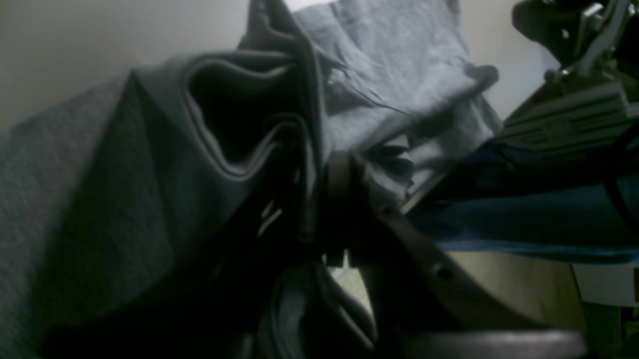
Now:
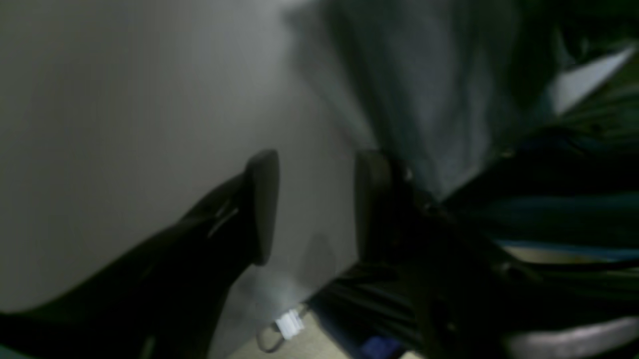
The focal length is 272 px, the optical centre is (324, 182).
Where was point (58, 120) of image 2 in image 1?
out of view
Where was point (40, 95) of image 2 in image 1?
out of view
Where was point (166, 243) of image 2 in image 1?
on the gripper
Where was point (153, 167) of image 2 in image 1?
out of view
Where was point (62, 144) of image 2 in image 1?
out of view
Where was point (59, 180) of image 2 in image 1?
out of view
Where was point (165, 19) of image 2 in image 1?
out of view
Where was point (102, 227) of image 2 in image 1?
out of view
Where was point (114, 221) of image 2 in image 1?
out of view
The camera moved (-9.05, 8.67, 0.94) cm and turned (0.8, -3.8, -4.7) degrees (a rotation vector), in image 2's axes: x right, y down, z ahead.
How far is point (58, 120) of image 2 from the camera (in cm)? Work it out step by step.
In image 1: out of view, so can't triangulate
Depth by eye ≈ 10.4 cm
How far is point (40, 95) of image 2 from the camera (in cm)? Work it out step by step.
In image 1: out of view, so can't triangulate
Depth by eye ≈ 10.2 cm
